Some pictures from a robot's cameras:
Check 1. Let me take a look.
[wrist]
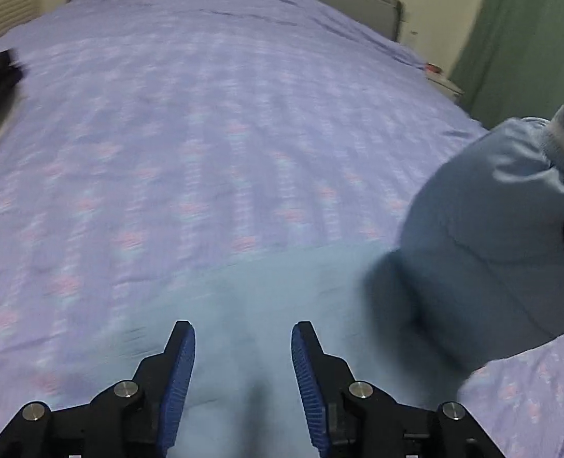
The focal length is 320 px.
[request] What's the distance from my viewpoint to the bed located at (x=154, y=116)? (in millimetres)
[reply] 387 mm.
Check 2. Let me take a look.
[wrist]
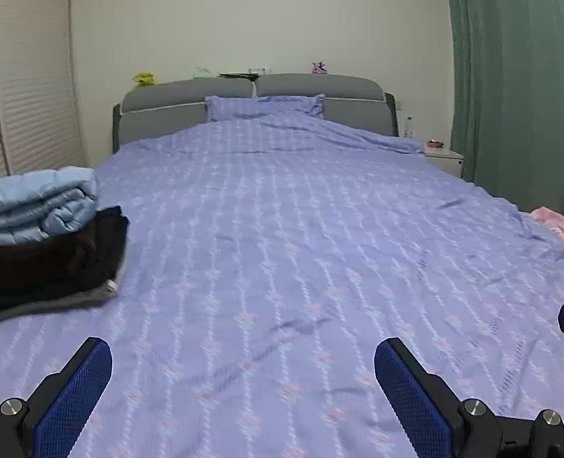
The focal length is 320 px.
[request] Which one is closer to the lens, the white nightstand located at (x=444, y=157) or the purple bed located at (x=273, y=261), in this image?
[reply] The purple bed.
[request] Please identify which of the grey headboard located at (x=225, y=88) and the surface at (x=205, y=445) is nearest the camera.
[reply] The surface at (x=205, y=445).
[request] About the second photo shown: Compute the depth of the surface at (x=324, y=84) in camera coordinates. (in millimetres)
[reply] 1944 mm.
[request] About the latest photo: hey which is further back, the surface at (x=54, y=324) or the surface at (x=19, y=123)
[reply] The surface at (x=19, y=123).
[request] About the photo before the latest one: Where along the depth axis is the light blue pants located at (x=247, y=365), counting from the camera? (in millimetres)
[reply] 204 mm.
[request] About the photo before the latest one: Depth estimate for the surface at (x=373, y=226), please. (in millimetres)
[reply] 357 mm.
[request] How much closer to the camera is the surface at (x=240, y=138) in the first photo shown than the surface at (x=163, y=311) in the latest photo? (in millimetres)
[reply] 83 mm.
